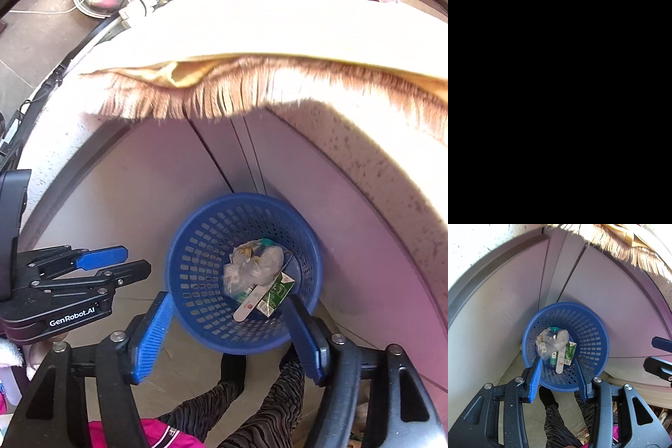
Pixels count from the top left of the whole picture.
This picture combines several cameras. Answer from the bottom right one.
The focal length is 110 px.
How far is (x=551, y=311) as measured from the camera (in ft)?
0.97

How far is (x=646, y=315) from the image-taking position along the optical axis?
0.527 ft

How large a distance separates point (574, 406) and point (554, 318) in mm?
637

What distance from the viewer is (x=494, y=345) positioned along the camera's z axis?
225 millimetres

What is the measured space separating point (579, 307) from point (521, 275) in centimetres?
17.5

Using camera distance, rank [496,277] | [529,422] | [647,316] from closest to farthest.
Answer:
[496,277]
[647,316]
[529,422]

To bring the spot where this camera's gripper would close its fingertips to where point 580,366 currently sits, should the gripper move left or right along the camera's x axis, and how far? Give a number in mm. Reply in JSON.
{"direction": "right", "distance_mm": 22}

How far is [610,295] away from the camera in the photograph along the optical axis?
0.20 metres

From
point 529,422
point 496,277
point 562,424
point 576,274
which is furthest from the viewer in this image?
point 529,422

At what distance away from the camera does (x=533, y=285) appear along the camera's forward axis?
20.8 centimetres

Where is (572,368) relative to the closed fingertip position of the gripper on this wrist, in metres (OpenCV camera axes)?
(0.051, 0.093, 0.264)

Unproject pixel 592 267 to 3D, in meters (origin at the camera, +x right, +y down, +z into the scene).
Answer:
(0.064, -0.133, 0.171)

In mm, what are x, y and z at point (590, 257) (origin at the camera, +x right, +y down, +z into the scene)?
(58, -146, 155)

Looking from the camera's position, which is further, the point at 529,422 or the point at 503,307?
the point at 529,422

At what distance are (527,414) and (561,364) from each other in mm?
504

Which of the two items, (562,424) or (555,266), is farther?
(562,424)

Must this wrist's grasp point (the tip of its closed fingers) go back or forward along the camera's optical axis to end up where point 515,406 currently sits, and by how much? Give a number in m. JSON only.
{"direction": "back", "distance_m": 0.083}

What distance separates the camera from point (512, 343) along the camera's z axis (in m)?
0.36

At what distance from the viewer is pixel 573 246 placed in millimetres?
151

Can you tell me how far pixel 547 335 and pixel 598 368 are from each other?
0.24m

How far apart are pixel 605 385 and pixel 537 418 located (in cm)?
74.7

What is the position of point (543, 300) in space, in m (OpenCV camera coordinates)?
(-0.058, -0.127, 0.362)

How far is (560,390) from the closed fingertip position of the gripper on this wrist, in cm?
16.3

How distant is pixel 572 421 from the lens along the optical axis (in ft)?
2.00

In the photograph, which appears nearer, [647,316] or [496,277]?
[496,277]

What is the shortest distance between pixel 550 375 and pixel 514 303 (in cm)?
24.1

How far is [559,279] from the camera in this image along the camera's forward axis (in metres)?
0.26
